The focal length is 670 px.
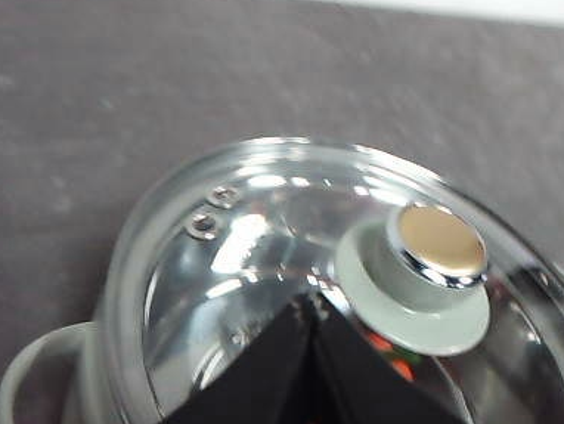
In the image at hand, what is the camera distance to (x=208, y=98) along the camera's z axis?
62.5 centimetres

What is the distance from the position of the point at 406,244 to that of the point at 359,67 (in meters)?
0.529

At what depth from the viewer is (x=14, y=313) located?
0.413m

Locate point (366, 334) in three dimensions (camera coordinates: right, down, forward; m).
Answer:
(0.033, 0.048, 0.265)

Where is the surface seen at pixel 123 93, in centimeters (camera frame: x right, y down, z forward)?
(-13.9, -10.4, 59.2)

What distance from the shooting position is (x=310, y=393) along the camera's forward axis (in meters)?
0.115

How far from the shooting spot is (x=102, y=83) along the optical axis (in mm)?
594

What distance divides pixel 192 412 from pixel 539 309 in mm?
301

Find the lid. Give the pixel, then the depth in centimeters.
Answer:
[256, 253], 36.0 centimeters

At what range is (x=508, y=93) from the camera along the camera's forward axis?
0.821 meters

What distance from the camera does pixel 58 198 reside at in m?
0.486

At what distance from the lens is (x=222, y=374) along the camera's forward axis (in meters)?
0.097

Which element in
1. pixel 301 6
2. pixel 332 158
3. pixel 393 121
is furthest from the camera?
pixel 301 6

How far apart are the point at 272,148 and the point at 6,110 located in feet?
0.898

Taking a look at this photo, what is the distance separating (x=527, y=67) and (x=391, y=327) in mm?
743

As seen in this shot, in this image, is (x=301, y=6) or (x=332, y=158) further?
(x=301, y=6)

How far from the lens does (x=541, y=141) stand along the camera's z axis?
75.8cm

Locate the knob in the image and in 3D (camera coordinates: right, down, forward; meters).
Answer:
(424,269), at (0.054, 0.022, 0.251)

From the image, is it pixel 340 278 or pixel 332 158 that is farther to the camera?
pixel 332 158
